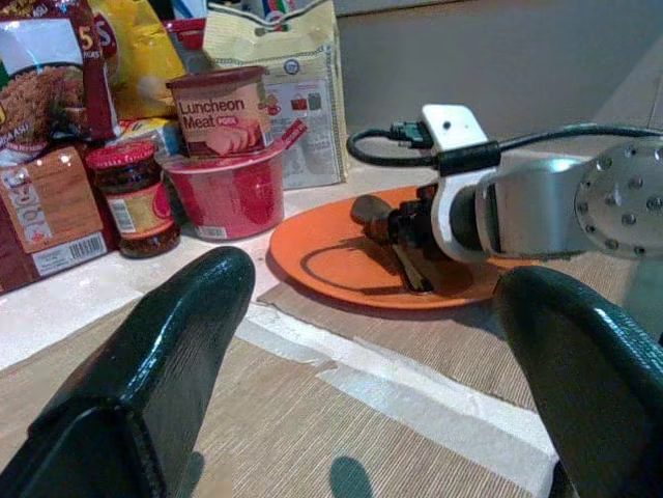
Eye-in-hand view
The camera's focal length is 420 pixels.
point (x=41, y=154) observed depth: 375 mm.
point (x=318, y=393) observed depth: 237 mm.
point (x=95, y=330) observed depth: 315 mm.
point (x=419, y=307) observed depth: 284 mm.
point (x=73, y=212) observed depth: 392 mm.
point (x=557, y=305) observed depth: 78 mm.
